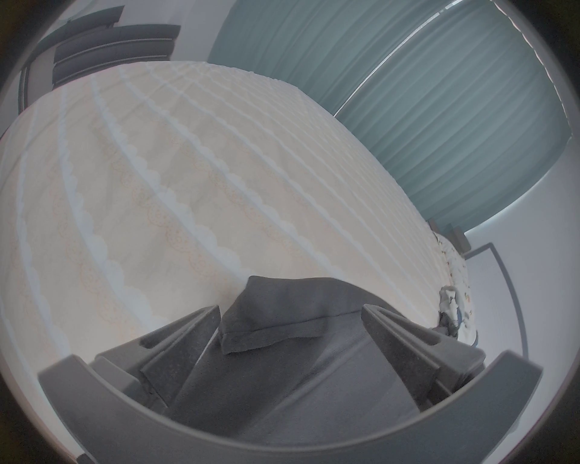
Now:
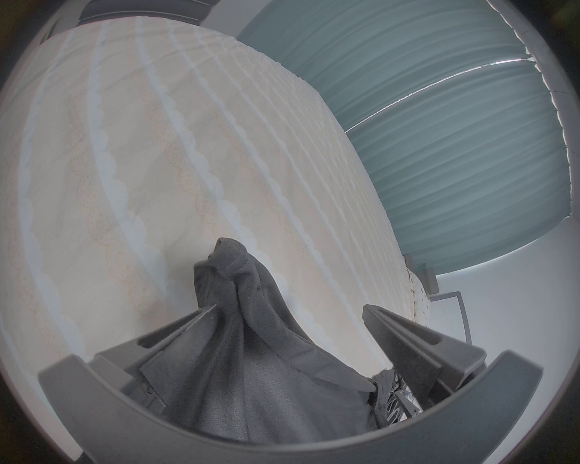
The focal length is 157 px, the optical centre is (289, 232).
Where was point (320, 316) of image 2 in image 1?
[336, 259]
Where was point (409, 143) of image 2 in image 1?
[398, 107]
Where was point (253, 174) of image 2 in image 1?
[250, 154]
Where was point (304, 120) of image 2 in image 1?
[286, 111]
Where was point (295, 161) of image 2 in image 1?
[284, 142]
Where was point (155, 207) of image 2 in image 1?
[180, 181]
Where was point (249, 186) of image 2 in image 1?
[247, 162]
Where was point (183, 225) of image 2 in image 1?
[202, 190]
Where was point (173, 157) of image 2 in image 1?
[187, 151]
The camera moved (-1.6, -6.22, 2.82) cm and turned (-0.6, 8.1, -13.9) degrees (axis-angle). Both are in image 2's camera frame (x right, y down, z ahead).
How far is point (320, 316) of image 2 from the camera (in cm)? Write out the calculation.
Same point in image 1: (336, 259)
Lens distortion: too large to triangulate
Estimated depth ≈ 18.3 cm
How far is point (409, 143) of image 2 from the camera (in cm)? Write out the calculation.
Same point in image 1: (398, 107)
Lens distortion: too large to triangulate
Estimated depth ≈ 91.7 cm
